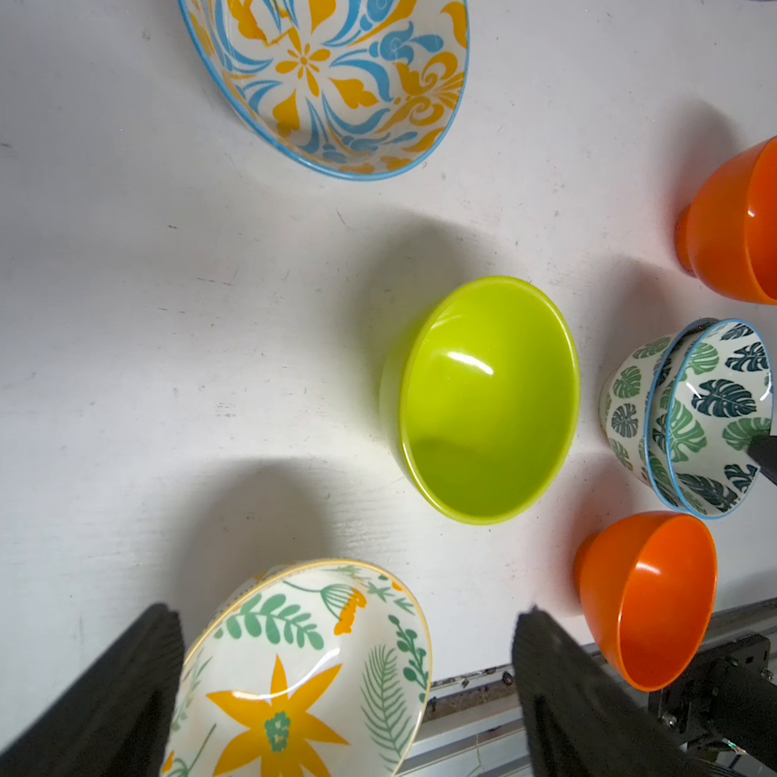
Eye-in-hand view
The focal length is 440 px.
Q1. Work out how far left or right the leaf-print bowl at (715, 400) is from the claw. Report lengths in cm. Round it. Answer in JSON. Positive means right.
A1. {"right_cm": 26}

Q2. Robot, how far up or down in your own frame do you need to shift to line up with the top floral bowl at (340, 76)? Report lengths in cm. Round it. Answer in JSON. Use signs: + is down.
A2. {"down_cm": -12}

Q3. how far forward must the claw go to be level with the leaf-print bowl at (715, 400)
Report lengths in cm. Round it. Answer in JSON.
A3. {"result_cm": 21}

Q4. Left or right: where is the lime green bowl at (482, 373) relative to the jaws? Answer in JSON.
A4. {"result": "right"}

